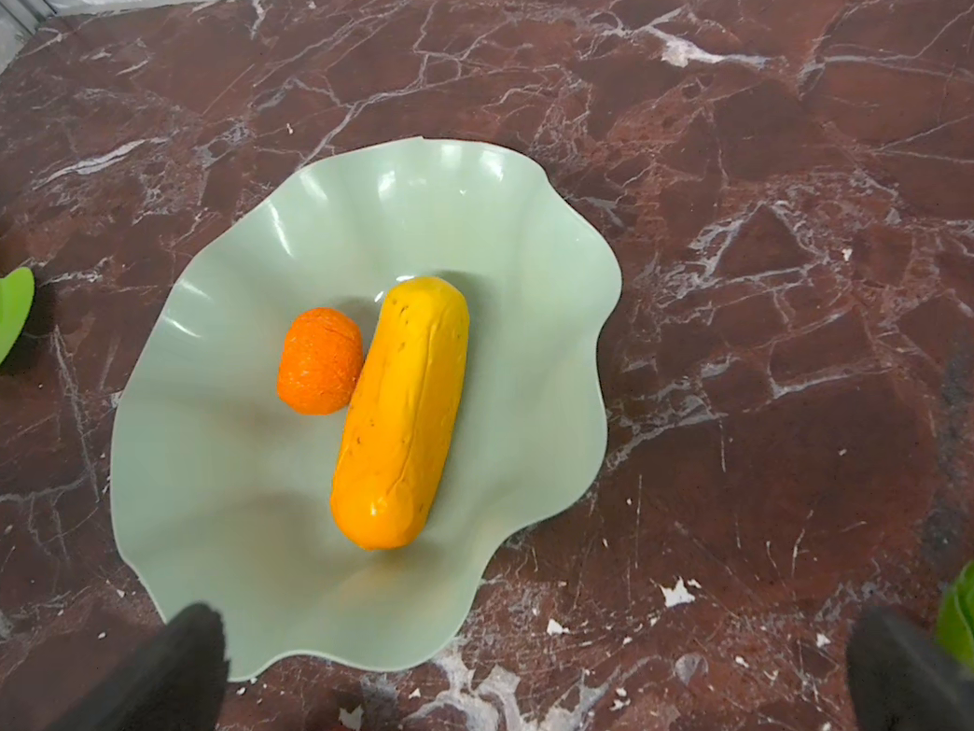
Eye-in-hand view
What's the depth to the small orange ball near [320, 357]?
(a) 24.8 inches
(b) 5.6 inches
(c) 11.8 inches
c
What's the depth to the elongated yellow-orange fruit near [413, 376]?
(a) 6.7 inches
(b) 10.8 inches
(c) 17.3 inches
b
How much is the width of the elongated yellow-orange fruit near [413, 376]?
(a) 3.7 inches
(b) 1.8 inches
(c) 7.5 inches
b
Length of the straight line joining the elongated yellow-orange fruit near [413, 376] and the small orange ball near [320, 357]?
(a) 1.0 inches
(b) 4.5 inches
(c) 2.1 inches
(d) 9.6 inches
c
